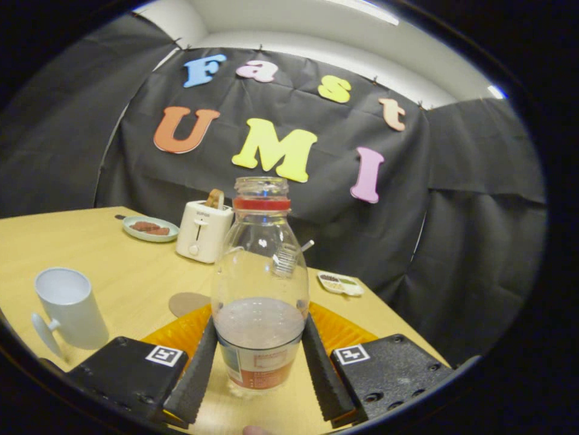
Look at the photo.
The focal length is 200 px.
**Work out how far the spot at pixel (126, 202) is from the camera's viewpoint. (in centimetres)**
Roughly 76.1 centimeters

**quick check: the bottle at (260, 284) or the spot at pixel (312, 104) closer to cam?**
The bottle at (260, 284)

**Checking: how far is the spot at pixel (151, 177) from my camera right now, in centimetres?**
Roughly 76.9 centimeters

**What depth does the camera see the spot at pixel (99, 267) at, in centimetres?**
Roughly 24.2 centimeters

